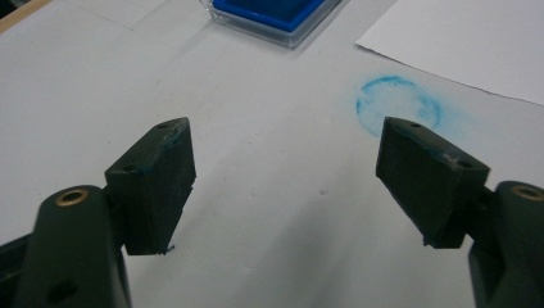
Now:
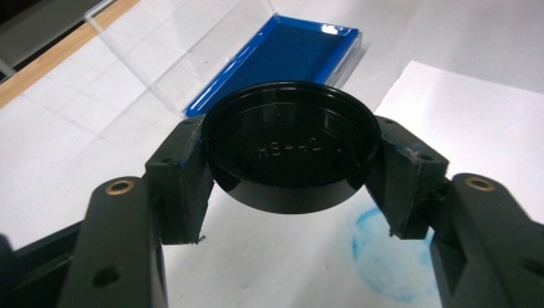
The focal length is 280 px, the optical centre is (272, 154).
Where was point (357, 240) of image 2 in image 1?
[361, 100]
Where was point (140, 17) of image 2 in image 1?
out of view
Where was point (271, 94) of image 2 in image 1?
moved
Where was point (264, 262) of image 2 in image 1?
[275, 115]
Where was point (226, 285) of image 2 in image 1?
[240, 130]
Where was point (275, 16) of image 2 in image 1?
out of view
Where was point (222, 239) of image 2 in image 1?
[239, 99]
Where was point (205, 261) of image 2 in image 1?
[222, 114]
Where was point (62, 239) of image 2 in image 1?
on the gripper
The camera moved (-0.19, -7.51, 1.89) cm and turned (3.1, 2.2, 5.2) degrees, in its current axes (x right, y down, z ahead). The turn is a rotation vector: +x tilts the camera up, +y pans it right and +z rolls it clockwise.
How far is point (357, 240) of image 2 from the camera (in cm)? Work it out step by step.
Match in image 1: (361, 100)
Lens distortion: small
Without the rotation = (361, 100) rotated by (-3.1, -2.2, -5.2) degrees = (344, 109)
Shift in y = 109 - 240 = -131 px
Pixels from centre = 109 - 154 = -45 px
Depth = (focal length * move down - pixels from centre * move ahead) / shift = (280 * (-7.51) - (-45) * 1.89) / (-131) = (-2102.8 - (-85.05)) / (-131) = -2017.75 / (-131) = 15.4 cm
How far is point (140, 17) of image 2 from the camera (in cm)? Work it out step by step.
Match in image 1: out of view, so can't triangulate
Depth ≈ 35.2 cm
